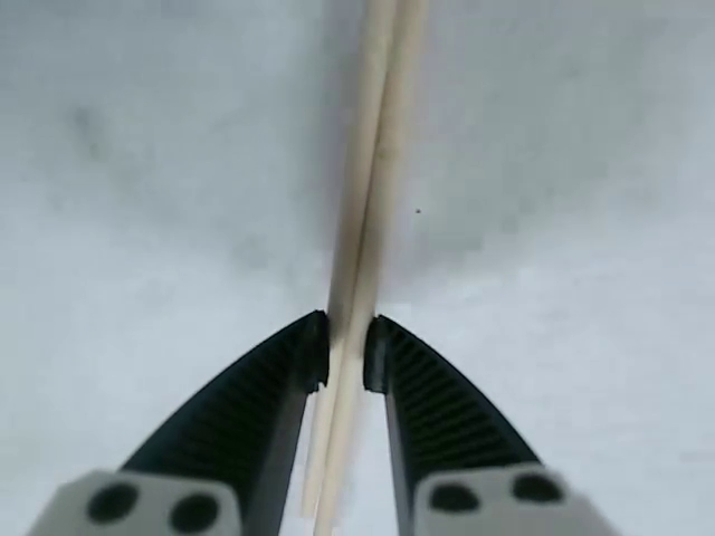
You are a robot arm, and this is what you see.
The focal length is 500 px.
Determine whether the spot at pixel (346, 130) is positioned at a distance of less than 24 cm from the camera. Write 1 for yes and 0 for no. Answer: 1
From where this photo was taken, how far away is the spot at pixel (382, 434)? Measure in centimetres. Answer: 18.1 cm.
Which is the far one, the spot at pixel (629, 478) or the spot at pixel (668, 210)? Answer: The spot at pixel (629, 478).
